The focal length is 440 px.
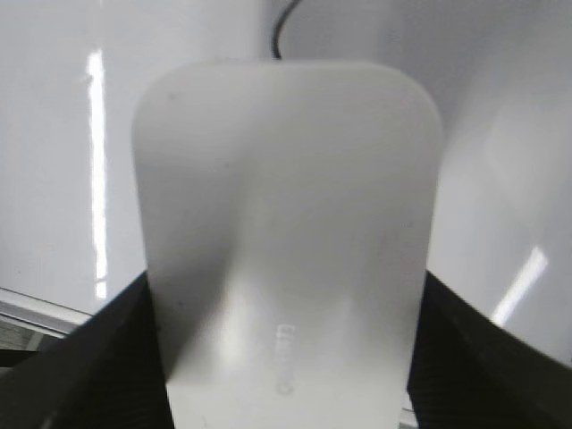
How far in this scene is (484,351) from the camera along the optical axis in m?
0.08

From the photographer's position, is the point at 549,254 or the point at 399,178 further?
the point at 549,254

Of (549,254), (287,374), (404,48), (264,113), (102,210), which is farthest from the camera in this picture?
(102,210)

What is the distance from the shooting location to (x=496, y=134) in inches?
6.57

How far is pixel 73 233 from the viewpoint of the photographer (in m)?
0.23

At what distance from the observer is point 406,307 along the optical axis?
0.328 feet

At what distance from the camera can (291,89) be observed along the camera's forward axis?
85 millimetres

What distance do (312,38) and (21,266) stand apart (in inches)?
8.15

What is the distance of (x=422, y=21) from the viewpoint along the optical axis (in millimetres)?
154

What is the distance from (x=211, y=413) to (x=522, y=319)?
0.16 metres

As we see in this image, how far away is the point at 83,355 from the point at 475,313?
75mm

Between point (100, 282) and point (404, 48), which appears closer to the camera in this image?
point (404, 48)

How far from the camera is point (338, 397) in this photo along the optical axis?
0.362ft

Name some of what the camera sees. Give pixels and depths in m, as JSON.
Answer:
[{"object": "eraser", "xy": [286, 224], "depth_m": 0.094}]

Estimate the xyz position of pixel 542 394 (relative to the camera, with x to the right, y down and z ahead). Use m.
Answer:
(0.036, 0.028, 0.063)

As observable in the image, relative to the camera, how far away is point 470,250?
0.19 meters

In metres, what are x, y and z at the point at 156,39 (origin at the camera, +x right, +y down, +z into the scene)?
(-0.053, -0.063, 0.177)

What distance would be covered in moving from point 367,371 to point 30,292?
227 mm
